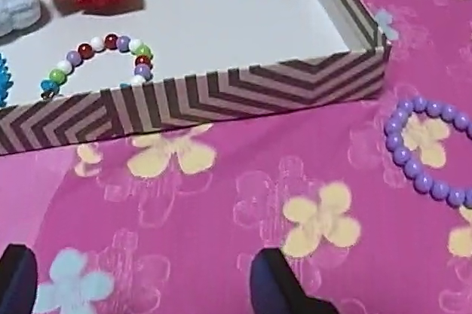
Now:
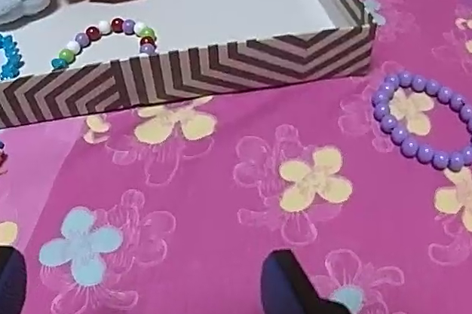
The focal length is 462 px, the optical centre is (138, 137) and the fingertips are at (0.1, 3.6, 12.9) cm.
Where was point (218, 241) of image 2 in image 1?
[215, 288]
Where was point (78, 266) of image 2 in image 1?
out of view
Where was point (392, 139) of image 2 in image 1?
[405, 173]
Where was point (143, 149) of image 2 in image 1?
[137, 184]
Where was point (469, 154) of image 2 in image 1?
out of view
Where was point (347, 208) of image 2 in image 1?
[355, 253]
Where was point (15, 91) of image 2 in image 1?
[0, 121]
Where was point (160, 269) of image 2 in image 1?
out of view
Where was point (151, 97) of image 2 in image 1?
[146, 126]
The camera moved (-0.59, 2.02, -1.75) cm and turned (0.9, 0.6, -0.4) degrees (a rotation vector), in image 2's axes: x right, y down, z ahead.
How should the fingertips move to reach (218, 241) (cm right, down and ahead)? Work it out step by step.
Same point in image 1: (215, 288)
Lens distortion: too large to triangulate
Depth by eye: about 19.9 cm
Right of the camera = (x - centre x) * depth / focal length = (218 - 138) * 19.9 / 462 = 3.4 cm
Down from the camera = (y - centre y) * depth / focal length = (241 - 137) * 19.9 / 462 = 4.5 cm
Offset = (right, down, depth) - fingertips = (3.4, 4.5, 19.9) - (0.1, 3.6, 12.9) = (3.3, 0.9, 7.0) cm
If I closed now, would that point be between the fingertips? no
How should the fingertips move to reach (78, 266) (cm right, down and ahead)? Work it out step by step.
Same point in image 1: out of view, so can't triangulate
Depth by eye: about 20.2 cm
Right of the camera: about -2.7 cm
Down from the camera: about 5.9 cm
Offset = (right, down, depth) - fingertips = (-2.7, 5.9, 20.2) - (0.1, 3.6, 12.9) = (-2.8, 2.3, 7.3) cm
If I closed now, would that point be between the fingertips? no
